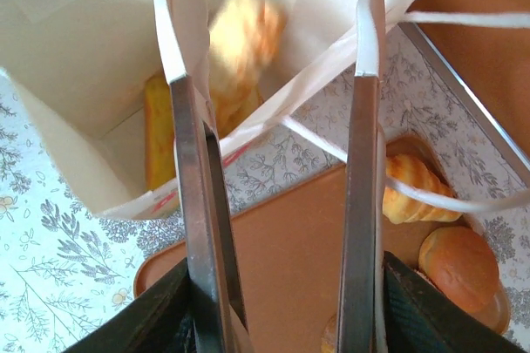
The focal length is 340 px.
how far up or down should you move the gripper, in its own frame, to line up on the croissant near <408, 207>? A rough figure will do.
Down: 0.15 m
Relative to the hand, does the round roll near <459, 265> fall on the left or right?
Right
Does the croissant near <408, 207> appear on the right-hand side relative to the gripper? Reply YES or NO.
YES
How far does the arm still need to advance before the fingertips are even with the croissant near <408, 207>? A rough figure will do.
0.24 m
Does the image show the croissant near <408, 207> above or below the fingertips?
Above
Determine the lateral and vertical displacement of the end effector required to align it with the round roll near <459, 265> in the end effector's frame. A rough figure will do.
Right: 0.19 m, then down: 0.20 m
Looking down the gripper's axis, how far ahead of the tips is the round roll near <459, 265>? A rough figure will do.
0.20 m
